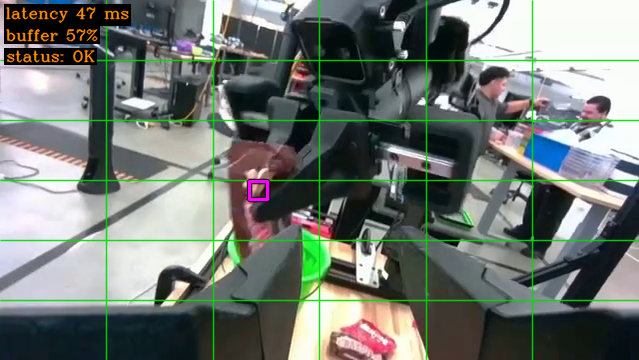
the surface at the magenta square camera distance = 172 millimeters
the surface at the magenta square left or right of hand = left
